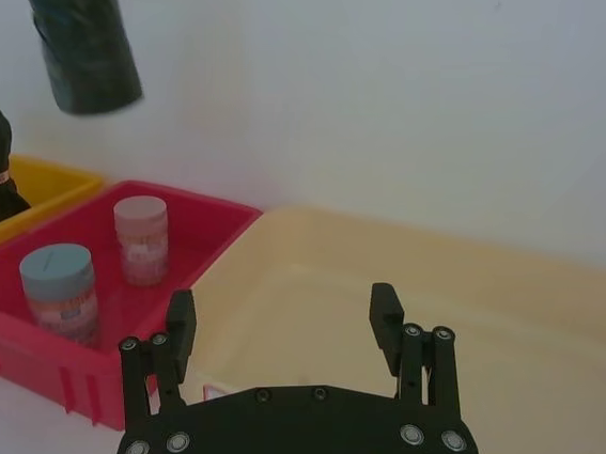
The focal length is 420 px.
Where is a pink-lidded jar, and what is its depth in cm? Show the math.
Pixel: (141, 222)
Edges: (138, 197), (147, 285)
Apparent span = sqrt((147 - 138)^2 + (285 - 197)^2) = 88 px
True span: about 8.9 cm
Depth = focal length * true span / apparent span = 420 * 8.9 / 88 = 42.5 cm
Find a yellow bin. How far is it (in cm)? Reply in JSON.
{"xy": [51, 187], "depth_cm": 52.0}
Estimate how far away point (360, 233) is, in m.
0.43
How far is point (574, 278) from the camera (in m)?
0.37
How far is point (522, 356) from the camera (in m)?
0.37
